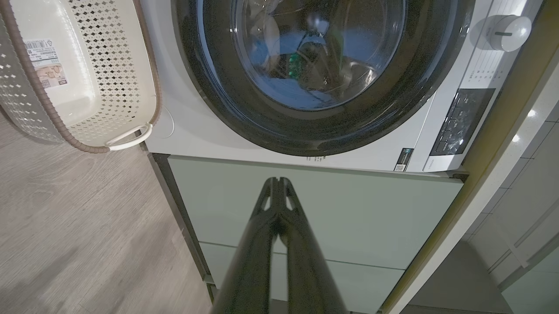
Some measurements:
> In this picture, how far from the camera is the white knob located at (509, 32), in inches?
12.7 inches
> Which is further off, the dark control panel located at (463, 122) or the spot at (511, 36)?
the dark control panel located at (463, 122)
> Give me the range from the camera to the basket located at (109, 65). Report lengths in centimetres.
44.9 centimetres
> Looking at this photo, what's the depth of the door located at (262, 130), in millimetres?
463 millimetres
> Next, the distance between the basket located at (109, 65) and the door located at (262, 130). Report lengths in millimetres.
361 millimetres
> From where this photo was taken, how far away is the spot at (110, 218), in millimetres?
537 millimetres
